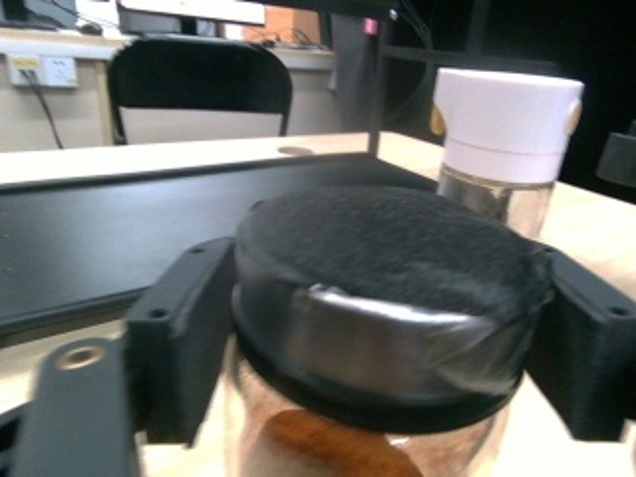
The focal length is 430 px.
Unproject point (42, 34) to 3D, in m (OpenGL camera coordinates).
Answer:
(-0.821, 0.608, -1.295)

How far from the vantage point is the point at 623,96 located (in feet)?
3.54

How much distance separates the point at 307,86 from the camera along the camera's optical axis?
186.7 cm

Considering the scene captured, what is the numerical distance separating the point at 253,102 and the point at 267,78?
7.1cm

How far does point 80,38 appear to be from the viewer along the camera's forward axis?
4.418 feet

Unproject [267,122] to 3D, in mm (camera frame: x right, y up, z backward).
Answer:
(-208, 479, -1785)

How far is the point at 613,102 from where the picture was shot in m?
1.10

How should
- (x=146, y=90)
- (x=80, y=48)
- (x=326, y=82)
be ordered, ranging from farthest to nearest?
1. (x=326, y=82)
2. (x=80, y=48)
3. (x=146, y=90)

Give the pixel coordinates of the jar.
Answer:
[390,299]

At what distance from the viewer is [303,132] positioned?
1948 mm

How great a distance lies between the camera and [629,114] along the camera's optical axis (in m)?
1.08

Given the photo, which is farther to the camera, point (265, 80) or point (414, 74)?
point (414, 74)

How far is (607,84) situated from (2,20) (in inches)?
74.64

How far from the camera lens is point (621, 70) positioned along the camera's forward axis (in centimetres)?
106.8

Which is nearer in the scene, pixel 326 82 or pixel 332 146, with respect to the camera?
pixel 332 146

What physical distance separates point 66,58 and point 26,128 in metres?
0.25

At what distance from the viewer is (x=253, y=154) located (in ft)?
1.79

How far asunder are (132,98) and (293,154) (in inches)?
24.59
